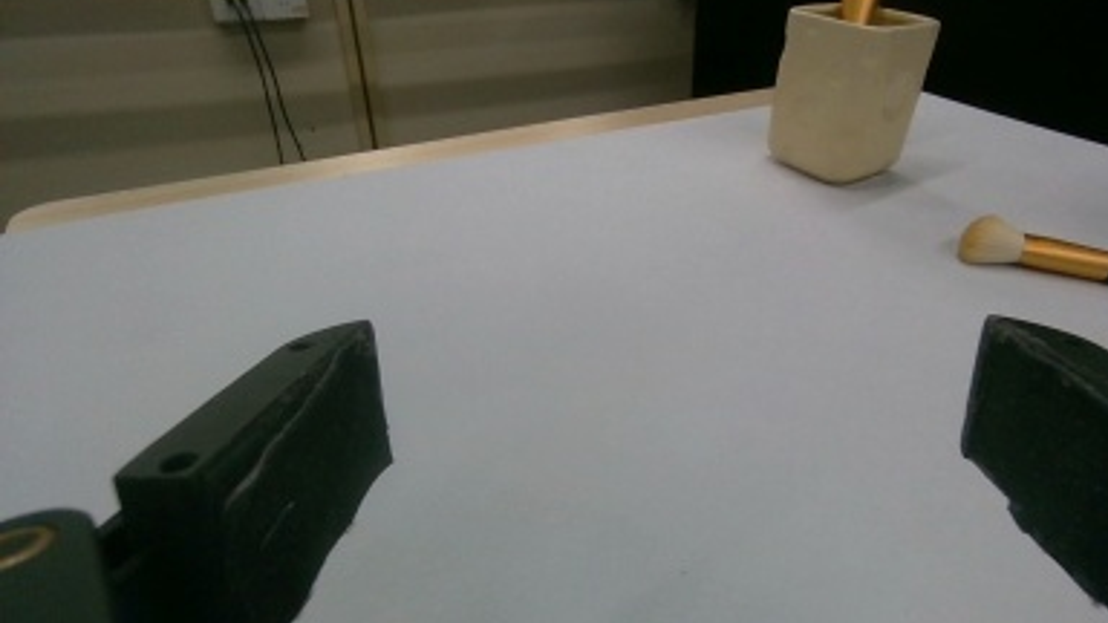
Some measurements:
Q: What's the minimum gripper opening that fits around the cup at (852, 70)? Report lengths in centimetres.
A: I'd say 9.5 centimetres.
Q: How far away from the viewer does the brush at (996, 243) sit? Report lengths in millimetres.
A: About 358 millimetres from the camera.
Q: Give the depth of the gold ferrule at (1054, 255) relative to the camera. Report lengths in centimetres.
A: 35.6 centimetres.
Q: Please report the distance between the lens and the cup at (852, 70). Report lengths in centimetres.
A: About 40.7 centimetres from the camera.
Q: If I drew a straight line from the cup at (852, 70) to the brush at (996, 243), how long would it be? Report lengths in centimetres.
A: It's about 14.3 centimetres.
